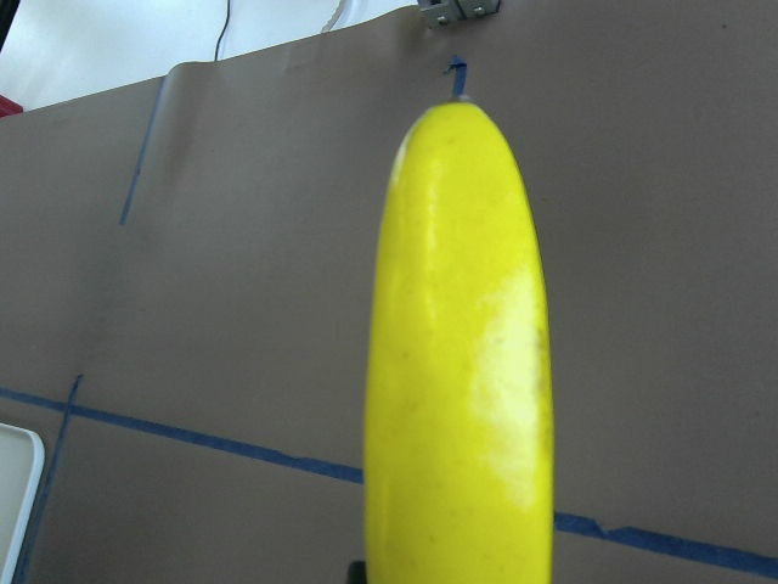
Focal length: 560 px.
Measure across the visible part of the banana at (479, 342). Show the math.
Physical size ≈ 3.3 cm
Endpoints: (371, 342), (547, 342)
Size in the image = 547 - 371 = 176 px
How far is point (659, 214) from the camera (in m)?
0.35
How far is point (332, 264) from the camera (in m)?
0.47
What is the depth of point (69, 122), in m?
0.76
